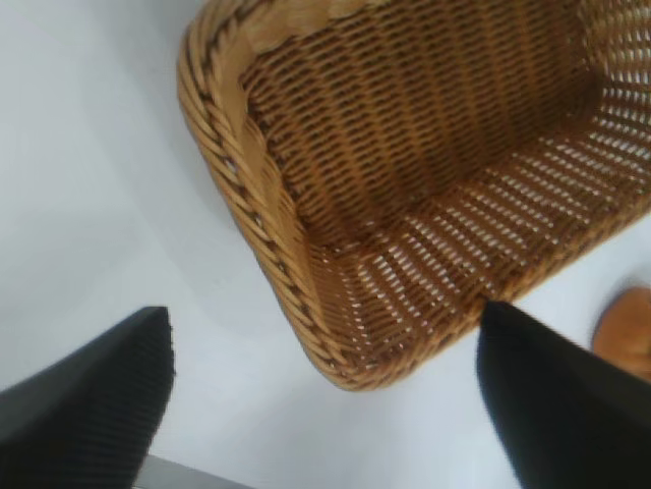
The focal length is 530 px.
Please determine how far apart point (x=500, y=285) and point (x=349, y=289) are.
A: 4.6 centimeters
B: 8.1 centimeters
C: 2.6 centimeters

B: 8.1 centimeters

Quick sanity check: point (x=349, y=289) more than 14 centimeters out from the camera?
A: Yes
B: No

A: Yes

closer to camera: point (x=410, y=144) or point (x=533, y=378)?
A: point (x=410, y=144)
B: point (x=533, y=378)

B: point (x=533, y=378)

Which of point (x=201, y=109) and point (x=304, y=392) is at the front, depth-wise?
A: point (x=304, y=392)
B: point (x=201, y=109)

B: point (x=201, y=109)

Can you tell how far point (x=472, y=39) is from the camera?
A: 8.9 centimeters
B: 4.8 centimeters
C: 16.4 centimeters
D: 30.3 centimeters

D: 30.3 centimeters

What's the camera's distance to point (x=500, y=285)?
A: 12.5 centimeters
B: 2.7 centimeters
C: 26.9 centimeters
D: 5.8 centimeters

C: 26.9 centimeters

Work out how far point (x=472, y=39) is from point (x=304, y=392).
A: 25.3 centimeters
B: 41.8 centimeters
C: 69.1 centimeters

A: 25.3 centimeters

